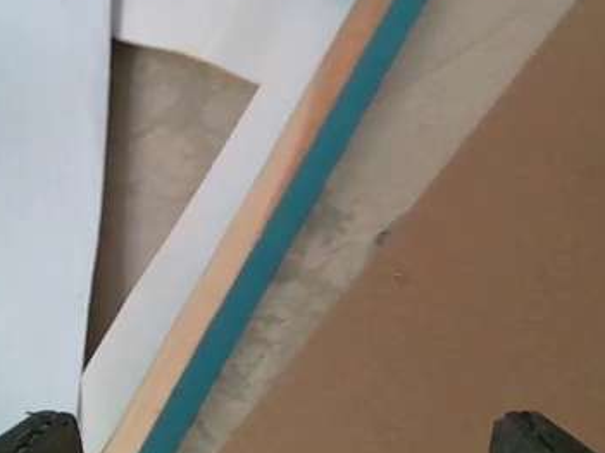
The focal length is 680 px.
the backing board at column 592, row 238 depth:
20.8 centimetres
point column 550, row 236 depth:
21.4 centimetres
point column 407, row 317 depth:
22.5 centimetres
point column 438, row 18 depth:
26.3 centimetres
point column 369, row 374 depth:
22.4 centimetres
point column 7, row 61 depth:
37.0 centimetres
